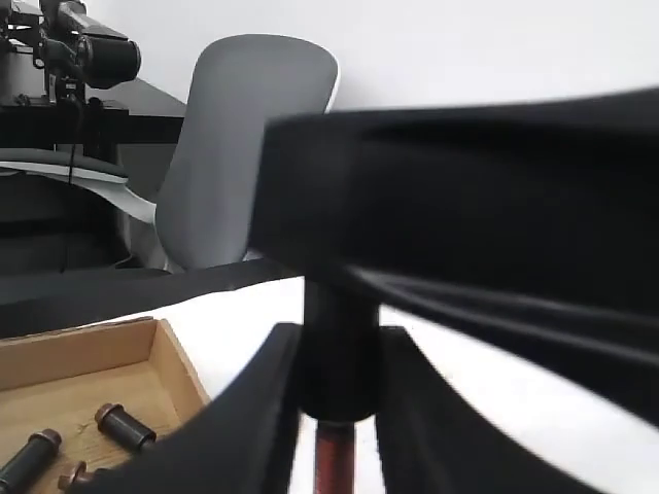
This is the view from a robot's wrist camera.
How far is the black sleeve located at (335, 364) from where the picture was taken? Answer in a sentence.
The distance between the camera and the black sleeve located at (335, 364) comes out to 10.4 cm.
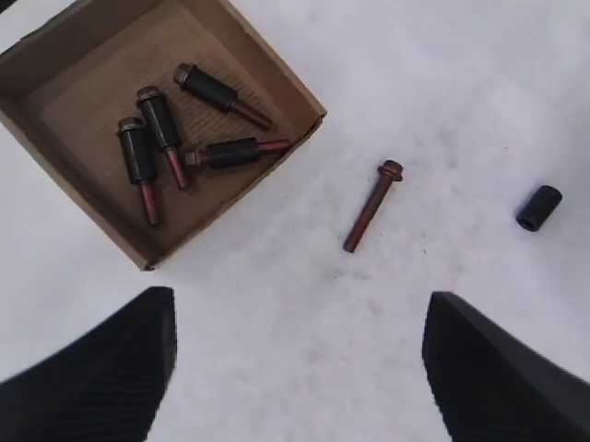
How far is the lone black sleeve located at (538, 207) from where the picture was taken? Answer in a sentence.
The distance between the camera and the lone black sleeve located at (538, 207) comes out to 34.5 cm.
